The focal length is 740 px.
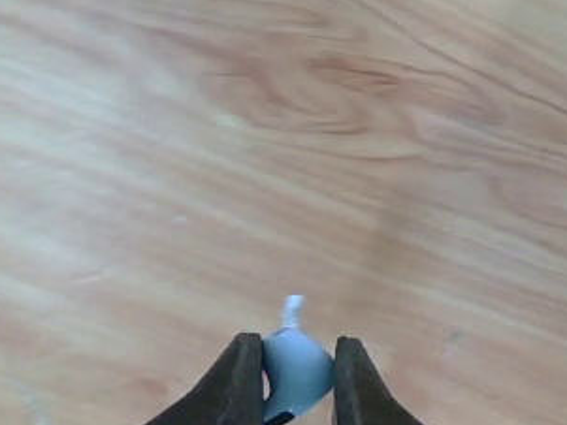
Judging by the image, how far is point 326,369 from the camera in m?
0.142

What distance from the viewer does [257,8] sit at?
200 mm

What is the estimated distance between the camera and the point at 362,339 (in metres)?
0.223

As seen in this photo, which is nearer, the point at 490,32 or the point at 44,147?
the point at 490,32

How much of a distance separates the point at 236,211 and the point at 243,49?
0.046m

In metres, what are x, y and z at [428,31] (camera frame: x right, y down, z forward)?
(0.039, -0.048, 0.197)

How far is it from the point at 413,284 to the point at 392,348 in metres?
0.022

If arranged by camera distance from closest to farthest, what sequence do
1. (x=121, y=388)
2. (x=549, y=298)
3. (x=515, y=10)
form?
1. (x=515, y=10)
2. (x=549, y=298)
3. (x=121, y=388)

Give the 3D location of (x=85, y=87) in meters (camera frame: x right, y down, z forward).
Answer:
(-0.055, -0.035, 0.211)

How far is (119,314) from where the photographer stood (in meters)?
0.229

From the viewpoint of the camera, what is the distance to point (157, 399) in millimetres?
236

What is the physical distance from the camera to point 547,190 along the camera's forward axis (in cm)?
20.5

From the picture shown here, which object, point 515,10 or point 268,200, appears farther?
point 268,200

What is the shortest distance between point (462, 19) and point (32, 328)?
15.8 cm

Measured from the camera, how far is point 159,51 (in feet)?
0.676

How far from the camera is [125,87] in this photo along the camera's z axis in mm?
210

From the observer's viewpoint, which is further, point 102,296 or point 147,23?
point 102,296

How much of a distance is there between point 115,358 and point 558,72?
0.515 feet

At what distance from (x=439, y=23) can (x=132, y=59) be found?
0.275ft

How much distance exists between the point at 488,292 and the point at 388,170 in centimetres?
4.8

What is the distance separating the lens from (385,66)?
20.1 centimetres

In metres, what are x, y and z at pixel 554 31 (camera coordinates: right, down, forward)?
(0.072, -0.048, 0.193)

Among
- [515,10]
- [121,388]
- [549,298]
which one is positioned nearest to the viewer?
[515,10]
